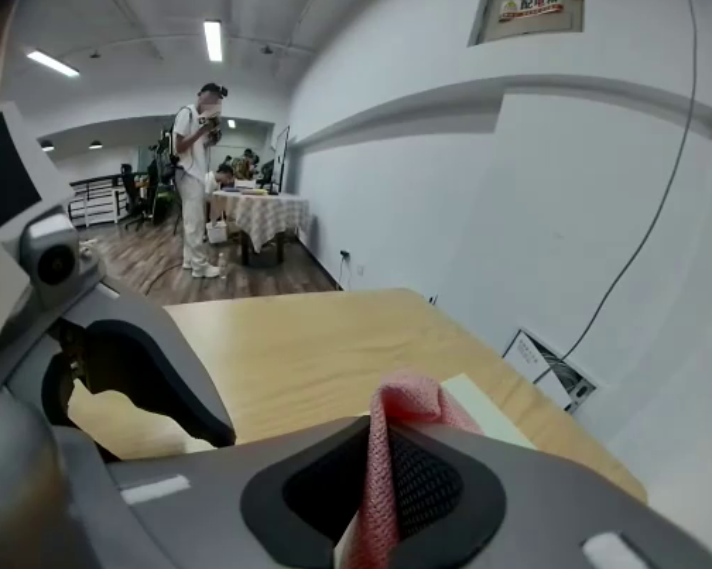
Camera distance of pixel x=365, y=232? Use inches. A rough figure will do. 60 inches.
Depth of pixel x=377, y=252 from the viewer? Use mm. 1388 millimeters.
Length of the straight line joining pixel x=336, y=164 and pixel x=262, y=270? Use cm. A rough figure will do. 129 centimeters.
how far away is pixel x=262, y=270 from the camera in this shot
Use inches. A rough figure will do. 86 inches.
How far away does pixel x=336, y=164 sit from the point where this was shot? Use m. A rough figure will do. 1.92 meters.
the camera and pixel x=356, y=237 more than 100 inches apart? No.
